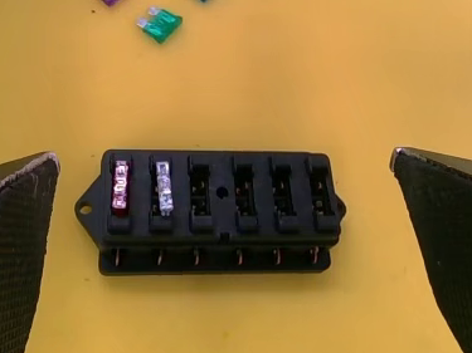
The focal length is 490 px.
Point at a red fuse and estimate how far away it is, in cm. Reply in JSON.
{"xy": [120, 204], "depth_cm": 16.6}
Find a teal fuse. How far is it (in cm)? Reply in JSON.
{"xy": [164, 21], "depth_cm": 24.2}
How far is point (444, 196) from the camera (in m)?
0.086
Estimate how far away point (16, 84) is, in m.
0.218
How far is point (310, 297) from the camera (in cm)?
19.0
